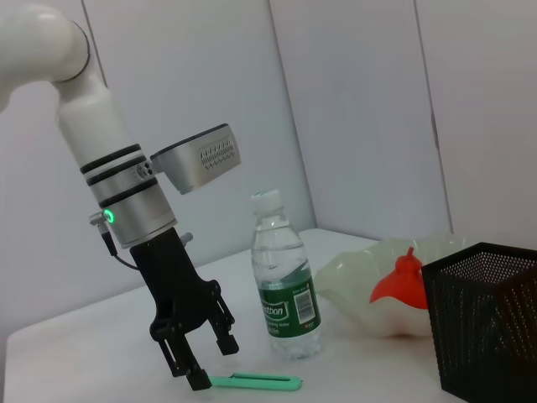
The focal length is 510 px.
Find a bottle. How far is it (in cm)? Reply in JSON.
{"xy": [285, 286], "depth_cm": 51.5}
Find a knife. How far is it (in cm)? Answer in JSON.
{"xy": [256, 382], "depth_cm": 49.8}
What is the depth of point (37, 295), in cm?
86.3
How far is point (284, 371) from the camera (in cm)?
51.9
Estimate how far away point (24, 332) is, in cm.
81.9
